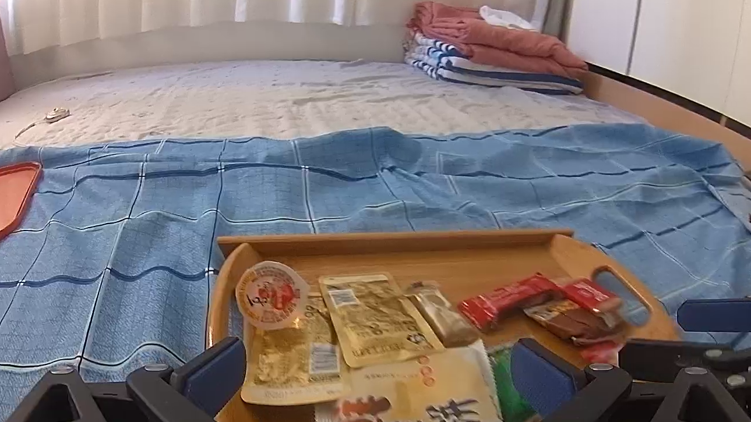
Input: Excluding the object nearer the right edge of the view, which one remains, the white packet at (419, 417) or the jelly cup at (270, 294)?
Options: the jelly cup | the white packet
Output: the jelly cup
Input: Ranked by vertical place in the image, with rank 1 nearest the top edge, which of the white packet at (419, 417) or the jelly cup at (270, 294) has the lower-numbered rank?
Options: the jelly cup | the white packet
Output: the jelly cup
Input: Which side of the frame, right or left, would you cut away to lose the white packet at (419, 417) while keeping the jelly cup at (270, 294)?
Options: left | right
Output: right
